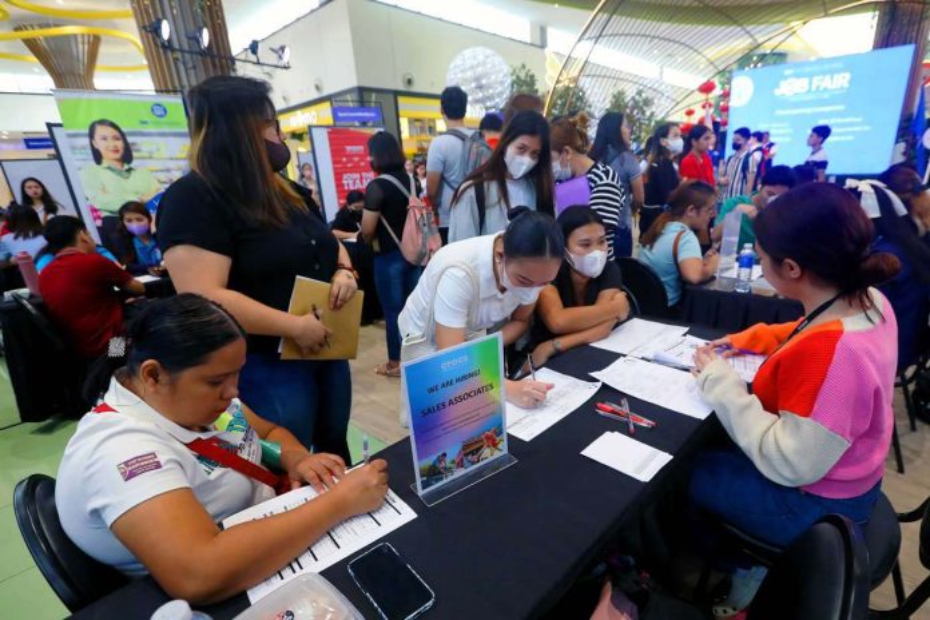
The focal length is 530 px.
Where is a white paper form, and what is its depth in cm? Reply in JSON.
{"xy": [329, 540], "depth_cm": 82.9}
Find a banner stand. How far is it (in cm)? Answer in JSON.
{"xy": [457, 417], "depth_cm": 92.8}
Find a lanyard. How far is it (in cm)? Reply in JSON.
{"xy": [238, 462], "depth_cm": 92.8}
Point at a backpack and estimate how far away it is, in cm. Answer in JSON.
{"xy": [414, 227], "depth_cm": 233.0}
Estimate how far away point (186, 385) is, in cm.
84.1
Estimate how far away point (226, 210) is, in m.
1.124
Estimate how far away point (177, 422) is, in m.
0.862
